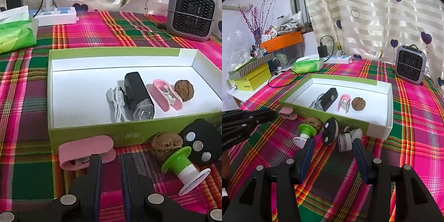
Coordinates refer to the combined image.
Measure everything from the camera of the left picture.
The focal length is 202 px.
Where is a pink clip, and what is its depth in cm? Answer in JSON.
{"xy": [167, 94], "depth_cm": 24.5}
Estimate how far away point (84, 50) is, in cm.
27.3
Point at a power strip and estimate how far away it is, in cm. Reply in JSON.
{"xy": [58, 15], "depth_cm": 43.0}
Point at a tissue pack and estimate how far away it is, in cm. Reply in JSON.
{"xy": [0, 37], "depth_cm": 30.6}
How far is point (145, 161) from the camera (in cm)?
18.6
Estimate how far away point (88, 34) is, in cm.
40.6
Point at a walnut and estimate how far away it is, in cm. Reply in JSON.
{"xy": [184, 90], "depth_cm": 24.4}
